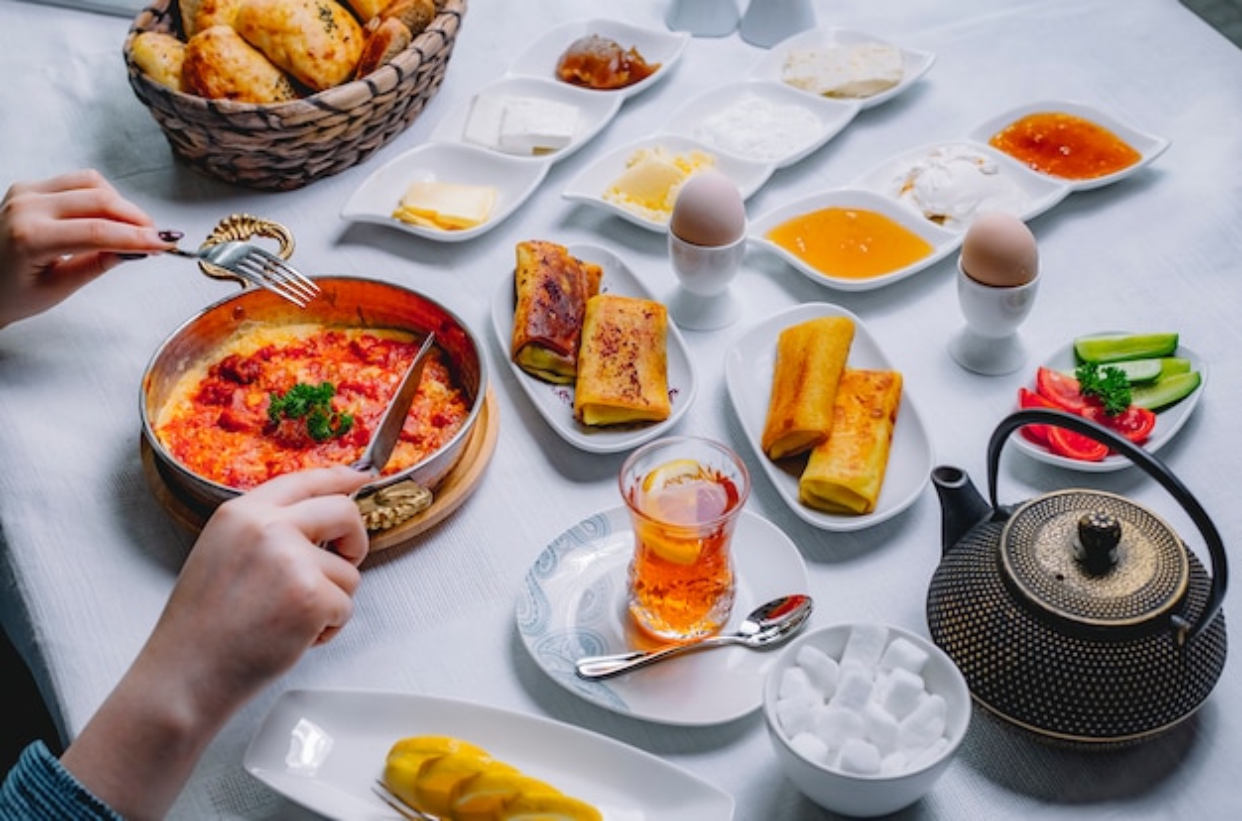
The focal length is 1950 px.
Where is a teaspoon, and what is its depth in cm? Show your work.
Pixel: (746, 635)
Opposite edges: (578, 675), (812, 607)
Apparent size = √((812 − 578)² + (675 − 607)²) = 244 px
Real size ≈ 12.1 cm
Depth = focal length × real size / apparent size = 1950 × 12.1 / 244 = 96.7 cm
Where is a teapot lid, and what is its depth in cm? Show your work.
Pixel: (1094, 562)
Opposite edges: (1000, 536), (1187, 587)
Apparent size = √((1187 − 1000)² + (587 − 536)²) = 194 px
Real size ≈ 8.9 cm
Depth = focal length × real size / apparent size = 1950 × 8.9 / 194 = 89.5 cm
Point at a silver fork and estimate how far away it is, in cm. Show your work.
Pixel: (254, 268)
Opposite edges: (169, 248), (318, 292)
Apparent size = √((318 − 169)² + (292 − 248)²) = 155 px
Real size ≈ 8.9 cm
Depth = focal length × real size / apparent size = 1950 × 8.9 / 155 = 112.0 cm
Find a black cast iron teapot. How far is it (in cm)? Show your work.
Pixel: (1078, 603)
Opposite edges: (935, 472), (1197, 706)
Apparent size = √((1197 − 935)² + (706 − 472)²) = 351 px
Real size ≈ 16.1 cm
Depth = focal length × real size / apparent size = 1950 × 16.1 / 351 = 89.4 cm
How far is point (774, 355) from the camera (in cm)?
114.8
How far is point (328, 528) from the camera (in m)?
0.93
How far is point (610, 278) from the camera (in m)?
1.21
